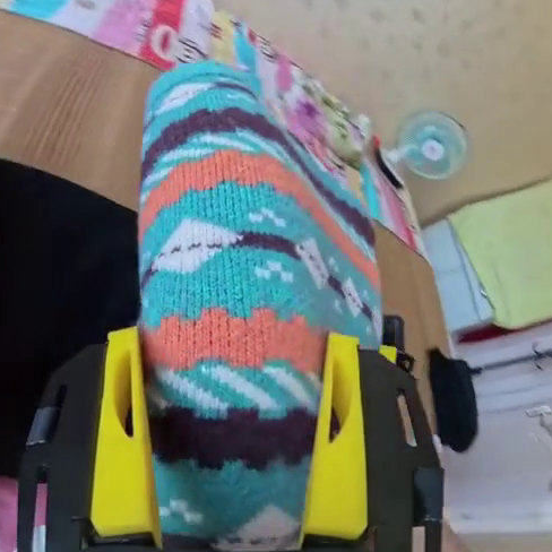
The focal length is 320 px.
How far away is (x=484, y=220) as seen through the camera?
6.753ft

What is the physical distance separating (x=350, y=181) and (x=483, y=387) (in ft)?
6.376

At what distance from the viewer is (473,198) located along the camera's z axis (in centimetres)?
209.2

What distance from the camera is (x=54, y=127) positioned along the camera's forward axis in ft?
1.225

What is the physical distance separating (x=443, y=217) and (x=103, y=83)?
7.859 ft

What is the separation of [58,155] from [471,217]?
2462mm

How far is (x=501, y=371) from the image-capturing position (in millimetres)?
1992

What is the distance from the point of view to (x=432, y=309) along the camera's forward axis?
1238 millimetres

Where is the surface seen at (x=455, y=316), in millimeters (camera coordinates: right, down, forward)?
(1236, 229, 2016)

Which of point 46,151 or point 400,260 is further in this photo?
point 400,260

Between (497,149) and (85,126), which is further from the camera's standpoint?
(497,149)

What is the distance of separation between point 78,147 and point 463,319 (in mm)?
2258

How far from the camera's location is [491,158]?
177.4 centimetres

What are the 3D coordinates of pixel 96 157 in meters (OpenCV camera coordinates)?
(-0.253, -0.184, 0.410)

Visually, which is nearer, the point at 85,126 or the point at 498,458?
the point at 85,126

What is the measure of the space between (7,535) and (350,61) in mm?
1780

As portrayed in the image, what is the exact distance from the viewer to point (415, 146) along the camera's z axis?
4.822 ft

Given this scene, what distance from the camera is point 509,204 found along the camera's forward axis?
6.495ft

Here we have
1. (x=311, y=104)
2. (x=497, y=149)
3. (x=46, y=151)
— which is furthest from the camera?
(x=497, y=149)

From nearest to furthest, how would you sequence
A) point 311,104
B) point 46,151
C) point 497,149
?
point 46,151
point 311,104
point 497,149

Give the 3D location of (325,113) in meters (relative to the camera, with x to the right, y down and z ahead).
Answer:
(0.182, -0.577, 1.074)

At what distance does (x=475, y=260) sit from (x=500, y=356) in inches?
28.74

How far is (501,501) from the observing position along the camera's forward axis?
1636 mm
